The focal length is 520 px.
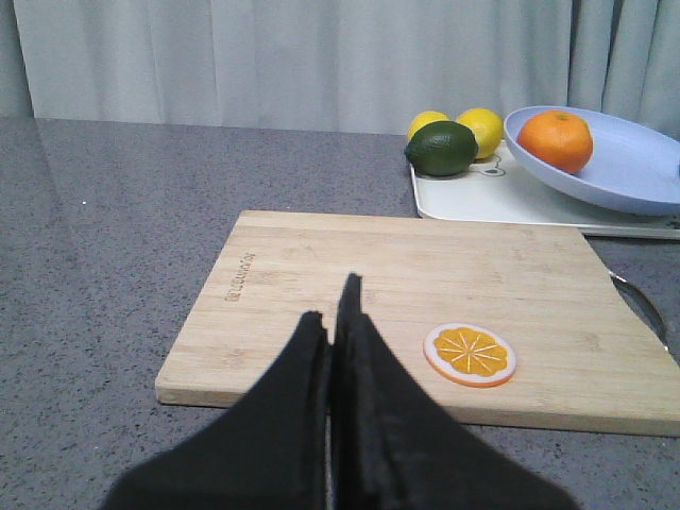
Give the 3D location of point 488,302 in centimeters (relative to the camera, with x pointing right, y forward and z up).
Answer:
(11.2, 39.6, -5.4)

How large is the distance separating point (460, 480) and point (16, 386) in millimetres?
354

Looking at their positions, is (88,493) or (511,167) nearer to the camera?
(88,493)

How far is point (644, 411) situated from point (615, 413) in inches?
0.70

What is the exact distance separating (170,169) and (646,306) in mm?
536

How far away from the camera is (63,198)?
0.58m

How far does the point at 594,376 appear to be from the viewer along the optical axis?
33.0 centimetres

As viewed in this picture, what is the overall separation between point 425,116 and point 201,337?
46.8cm

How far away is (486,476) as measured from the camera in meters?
0.06

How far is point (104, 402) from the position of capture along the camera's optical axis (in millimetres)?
321

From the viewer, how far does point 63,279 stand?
437mm

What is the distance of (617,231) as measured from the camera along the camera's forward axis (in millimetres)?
515

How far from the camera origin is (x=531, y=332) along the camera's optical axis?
0.36 metres

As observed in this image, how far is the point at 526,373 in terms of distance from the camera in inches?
12.98

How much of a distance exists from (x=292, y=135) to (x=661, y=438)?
2.010 feet

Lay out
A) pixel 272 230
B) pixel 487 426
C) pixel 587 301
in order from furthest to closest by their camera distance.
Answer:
pixel 272 230, pixel 587 301, pixel 487 426

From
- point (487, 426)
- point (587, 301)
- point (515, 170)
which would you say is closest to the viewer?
point (487, 426)

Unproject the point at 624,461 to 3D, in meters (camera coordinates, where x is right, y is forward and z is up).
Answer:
(0.158, 0.294, -0.129)

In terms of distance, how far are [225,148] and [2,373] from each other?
447mm

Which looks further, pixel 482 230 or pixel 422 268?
pixel 482 230

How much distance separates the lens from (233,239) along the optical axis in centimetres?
47.0

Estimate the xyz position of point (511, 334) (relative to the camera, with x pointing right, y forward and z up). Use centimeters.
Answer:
(11.9, 36.4, -7.1)

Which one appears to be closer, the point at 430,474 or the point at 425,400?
the point at 430,474
